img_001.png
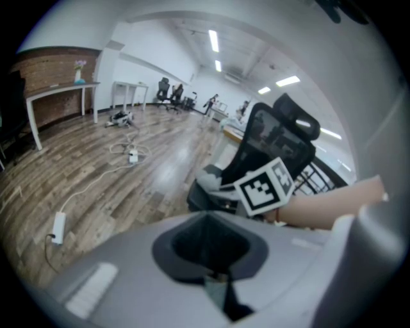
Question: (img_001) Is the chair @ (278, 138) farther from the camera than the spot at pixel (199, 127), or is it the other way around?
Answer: The spot at pixel (199, 127)

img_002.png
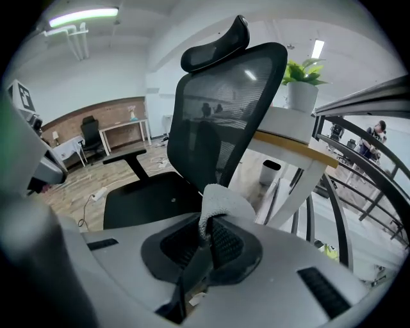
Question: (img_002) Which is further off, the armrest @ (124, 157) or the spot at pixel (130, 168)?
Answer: The spot at pixel (130, 168)

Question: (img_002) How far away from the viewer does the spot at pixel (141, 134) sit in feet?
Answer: 9.0 feet

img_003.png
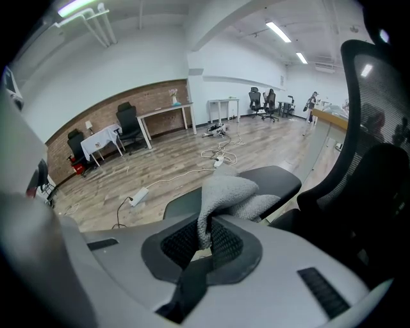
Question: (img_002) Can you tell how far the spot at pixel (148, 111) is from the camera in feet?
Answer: 8.2 feet

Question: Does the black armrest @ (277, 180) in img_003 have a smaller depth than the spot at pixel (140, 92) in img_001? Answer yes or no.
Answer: Yes

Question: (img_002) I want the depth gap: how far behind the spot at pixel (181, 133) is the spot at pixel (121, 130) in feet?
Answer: 6.0 feet

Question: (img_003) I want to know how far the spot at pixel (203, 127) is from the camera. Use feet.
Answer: 8.8 feet

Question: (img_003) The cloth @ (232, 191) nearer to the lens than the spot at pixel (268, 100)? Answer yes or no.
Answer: Yes

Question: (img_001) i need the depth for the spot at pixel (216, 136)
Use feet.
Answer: 9.9 feet

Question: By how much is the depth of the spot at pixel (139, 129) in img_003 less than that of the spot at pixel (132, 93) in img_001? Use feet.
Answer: 1.0 feet

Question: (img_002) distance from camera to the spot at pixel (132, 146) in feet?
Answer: 7.9 feet

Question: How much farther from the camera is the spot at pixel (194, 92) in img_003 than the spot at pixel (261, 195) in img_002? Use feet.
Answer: 4.1 feet

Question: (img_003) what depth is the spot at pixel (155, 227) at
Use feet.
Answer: 0.2 feet

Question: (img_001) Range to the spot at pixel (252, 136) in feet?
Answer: 1.6 feet

